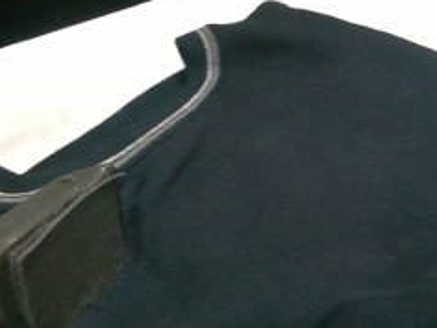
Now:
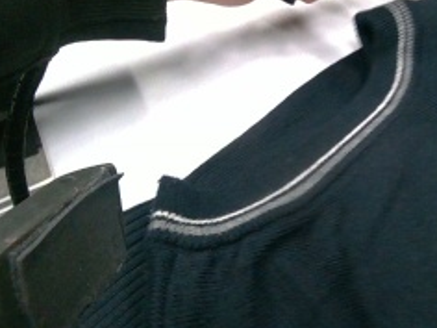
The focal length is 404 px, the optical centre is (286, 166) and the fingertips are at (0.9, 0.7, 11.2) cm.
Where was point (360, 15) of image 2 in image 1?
[177, 41]
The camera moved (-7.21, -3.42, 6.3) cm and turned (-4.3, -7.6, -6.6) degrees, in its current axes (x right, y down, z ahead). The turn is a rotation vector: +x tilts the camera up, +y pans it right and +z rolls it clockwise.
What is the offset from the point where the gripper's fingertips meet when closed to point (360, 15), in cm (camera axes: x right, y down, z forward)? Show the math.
Match in image 1: (177, 41)
Lens distortion: small
Without the rotation = (177, 41) rotated by (4.3, 7.6, 6.6) degrees = (247, 2)
Shift in x = 247 - 360 = -113 px
Pixels from centre = 247 - 286 = -39 px
Depth = (focal length * move right - pixels from centre * move ahead) / shift = (404 * (-7.21) - (-39) * 6.3) / (-113) = (-2912.84 - (-245.7)) / (-113) = -2667.14 / (-113) = 23.6 cm
Right of the camera = (x - centre x) * depth / focal length = (360 - 286) * 23.6 / 404 = 4.3 cm
Down from the camera = (y - centre y) * depth / focal length = (15 - 166) * 23.6 / 404 = -8.8 cm
Offset = (right, down, depth) - fingertips = (4.3, -8.8, 23.6) - (0.9, 0.7, 11.2) = (3.4, -9.5, 12.4) cm
Between the fingers? no
